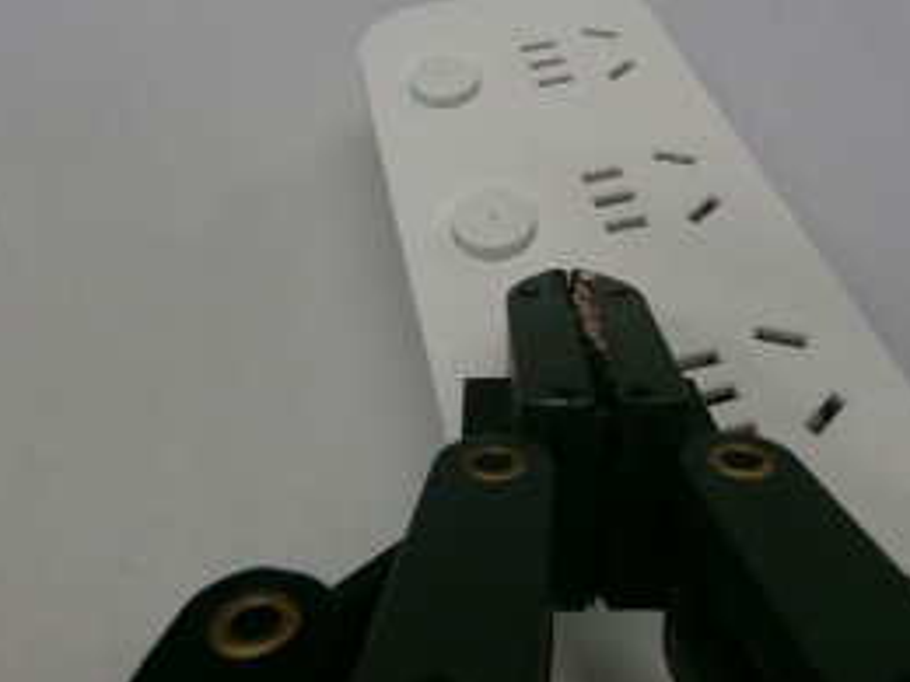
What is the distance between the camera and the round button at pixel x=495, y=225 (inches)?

approximately 5.1 inches

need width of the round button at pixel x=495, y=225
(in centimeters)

approximately 1.4 centimeters

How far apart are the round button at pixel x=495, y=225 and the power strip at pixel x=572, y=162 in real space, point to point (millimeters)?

approximately 22 millimeters

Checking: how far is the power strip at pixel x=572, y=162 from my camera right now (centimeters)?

approximately 14.1 centimeters

